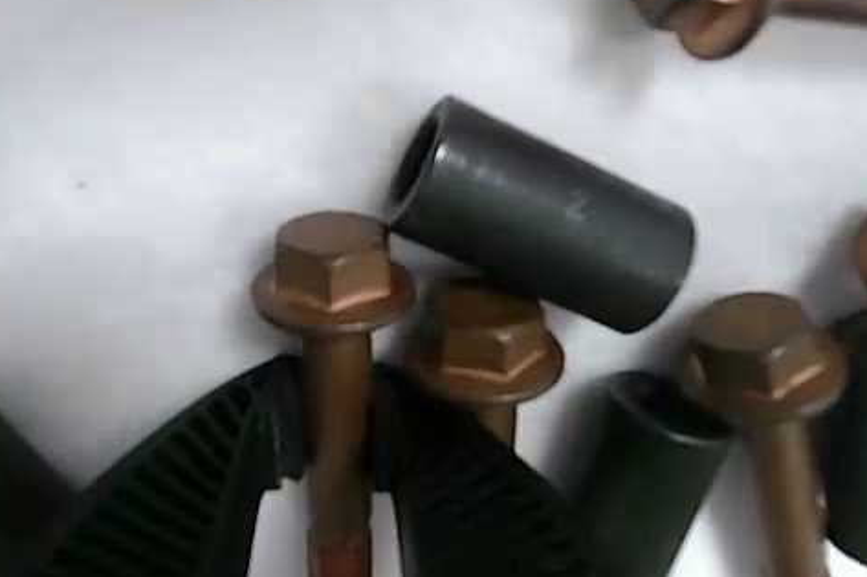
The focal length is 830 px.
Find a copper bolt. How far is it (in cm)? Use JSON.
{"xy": [484, 352], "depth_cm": 11.0}
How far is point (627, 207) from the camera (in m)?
0.11
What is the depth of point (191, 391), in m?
0.12
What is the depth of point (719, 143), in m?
0.11
